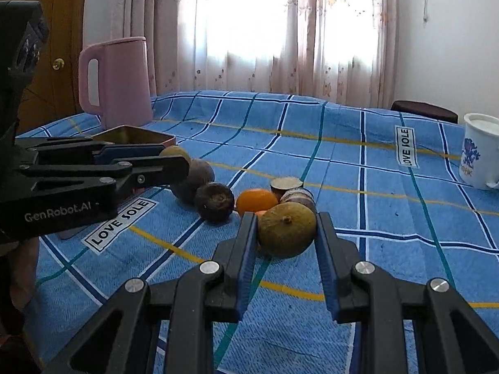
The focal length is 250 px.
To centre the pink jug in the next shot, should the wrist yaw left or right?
Left
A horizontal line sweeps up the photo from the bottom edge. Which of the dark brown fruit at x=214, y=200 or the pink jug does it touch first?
The dark brown fruit
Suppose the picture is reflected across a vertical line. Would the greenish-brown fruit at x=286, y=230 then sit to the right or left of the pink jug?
Left
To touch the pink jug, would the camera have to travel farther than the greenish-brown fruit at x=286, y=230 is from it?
Yes
